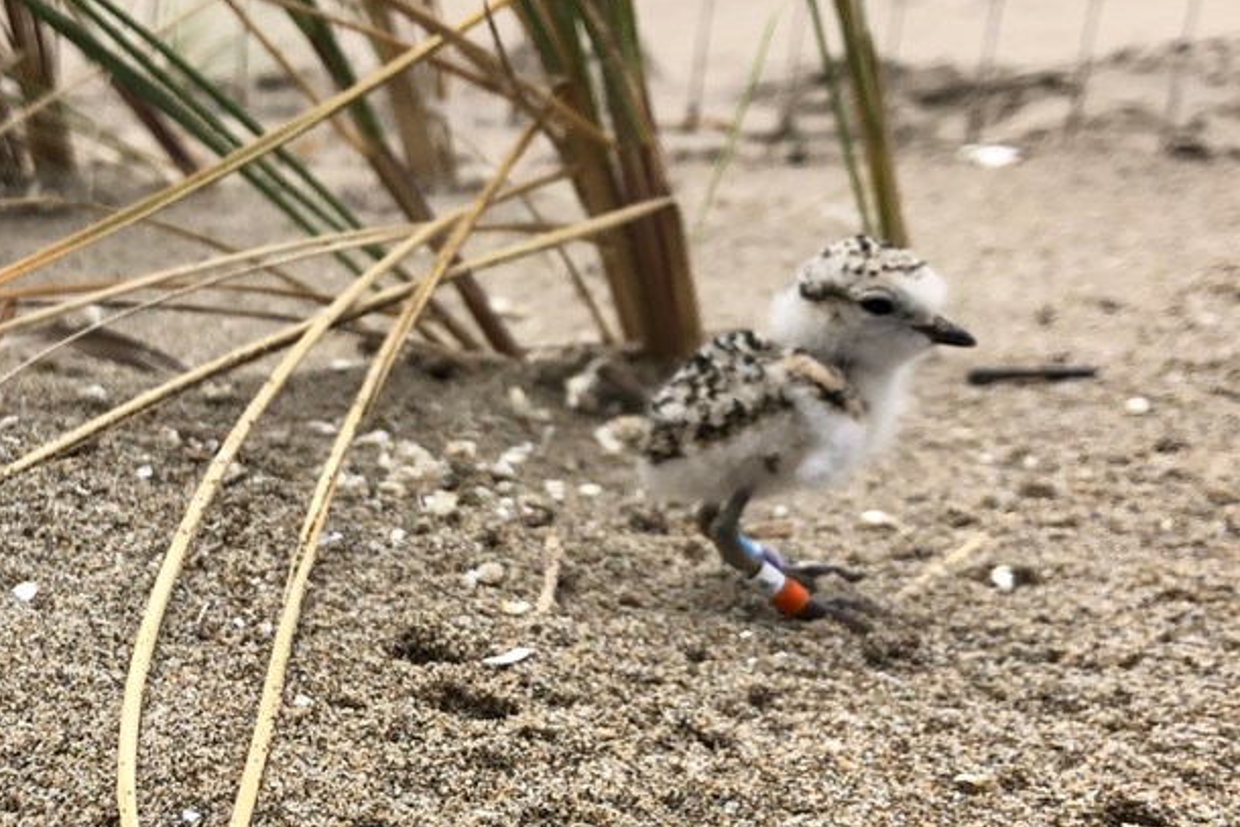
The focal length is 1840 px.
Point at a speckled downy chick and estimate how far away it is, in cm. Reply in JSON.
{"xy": [797, 405], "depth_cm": 27.6}
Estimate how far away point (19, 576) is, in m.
0.26
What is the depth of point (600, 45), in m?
0.31
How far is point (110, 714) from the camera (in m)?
0.23
